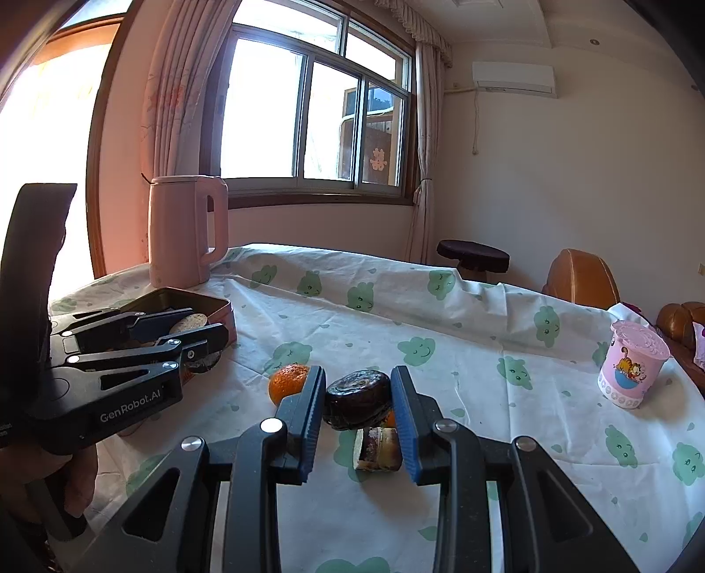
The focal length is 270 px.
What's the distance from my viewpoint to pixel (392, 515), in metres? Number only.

0.133

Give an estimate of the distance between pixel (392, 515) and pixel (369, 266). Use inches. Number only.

14.5

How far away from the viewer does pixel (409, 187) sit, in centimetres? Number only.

223.3

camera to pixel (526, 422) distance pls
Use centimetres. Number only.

20.2

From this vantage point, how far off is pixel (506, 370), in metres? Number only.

0.283

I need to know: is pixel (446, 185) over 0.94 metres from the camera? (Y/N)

Y

